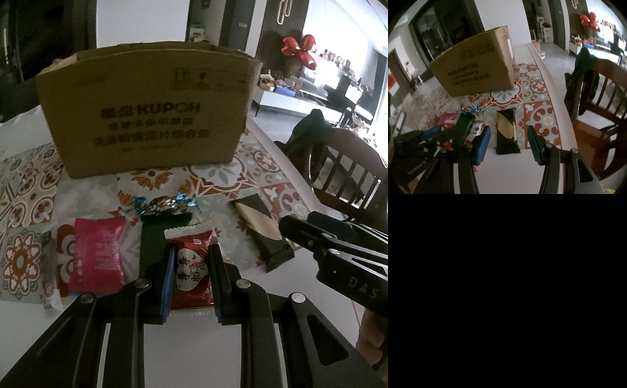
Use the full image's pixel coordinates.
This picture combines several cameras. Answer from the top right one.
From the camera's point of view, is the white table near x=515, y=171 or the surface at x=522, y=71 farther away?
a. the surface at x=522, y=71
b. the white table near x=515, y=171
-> a. the surface at x=522, y=71
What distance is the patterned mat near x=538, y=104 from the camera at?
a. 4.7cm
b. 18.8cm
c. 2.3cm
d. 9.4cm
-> b. 18.8cm
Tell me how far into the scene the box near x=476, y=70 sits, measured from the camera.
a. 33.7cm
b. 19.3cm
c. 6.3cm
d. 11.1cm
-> b. 19.3cm
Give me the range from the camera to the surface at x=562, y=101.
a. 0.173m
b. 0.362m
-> a. 0.173m
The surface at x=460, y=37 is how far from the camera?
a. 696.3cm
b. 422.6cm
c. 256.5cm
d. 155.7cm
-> d. 155.7cm
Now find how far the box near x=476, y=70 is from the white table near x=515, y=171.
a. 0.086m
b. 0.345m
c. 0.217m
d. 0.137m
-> c. 0.217m
